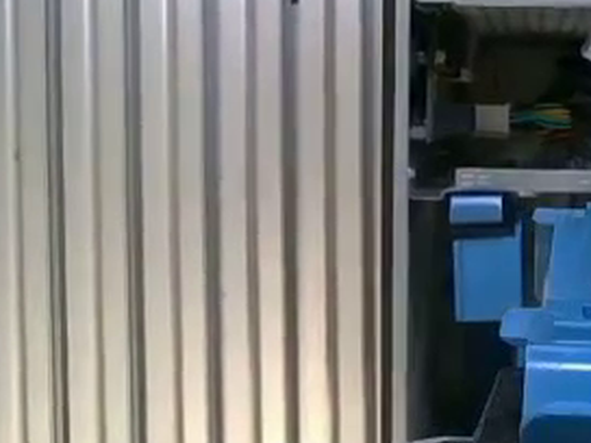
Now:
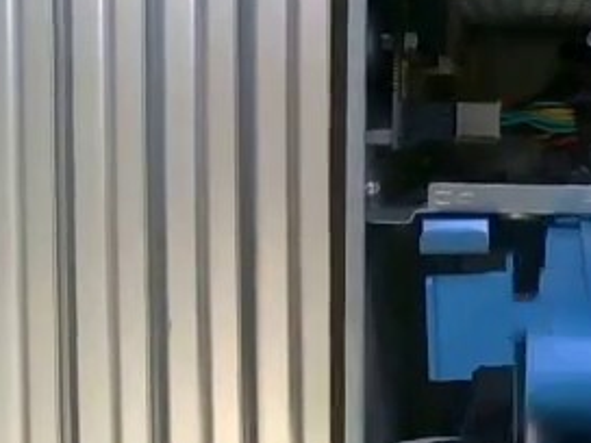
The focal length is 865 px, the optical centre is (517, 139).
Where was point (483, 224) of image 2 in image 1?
[497, 200]
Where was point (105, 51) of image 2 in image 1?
[168, 59]
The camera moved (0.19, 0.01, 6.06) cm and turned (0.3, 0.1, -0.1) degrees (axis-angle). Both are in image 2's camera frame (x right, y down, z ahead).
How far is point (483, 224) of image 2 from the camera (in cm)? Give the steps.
Match in image 1: (497, 200)
Lens distortion: small
Corrected for the turn = (497, 200) rotated by (-0.3, -0.1, 0.1) degrees = (495, 205)
Shift in y = 205 - 224 = -19 px
Pixels from centre = 205 - 139 = 66 px
Depth = (focal length * move down - pixels from centre * move ahead) / shift = (865 * 0.01 - 66 * 6.06) / (-19) = (8.65 - 399.96) / (-19) = -391.31 / (-19) = 20.6 cm
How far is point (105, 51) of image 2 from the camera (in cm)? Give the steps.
Match in image 1: (168, 59)
Lens distortion: small
Corrected for the turn = (168, 59) rotated by (-0.3, -0.1, 0.1) degrees = (167, 63)
Shift in x = 167 - 105 = 62 px
Pixels from centre = 167 - 517 = -350 px
Depth = (focal length * move right - pixels from centre * move ahead) / shift = (865 * 0.19 - (-350) * 6.06) / 62 = (164.35 - (-2121)) / 62 = 2285.35 / 62 = 36.9 cm
